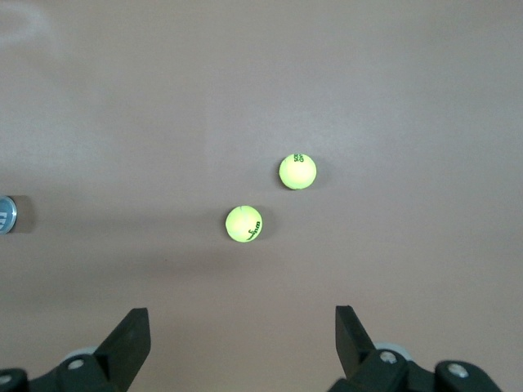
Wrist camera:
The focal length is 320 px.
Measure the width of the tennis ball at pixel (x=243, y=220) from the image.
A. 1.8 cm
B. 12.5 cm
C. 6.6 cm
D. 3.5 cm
C
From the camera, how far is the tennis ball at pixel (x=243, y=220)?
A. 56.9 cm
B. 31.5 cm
A
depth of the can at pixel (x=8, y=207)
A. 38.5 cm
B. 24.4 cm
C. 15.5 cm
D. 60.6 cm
D
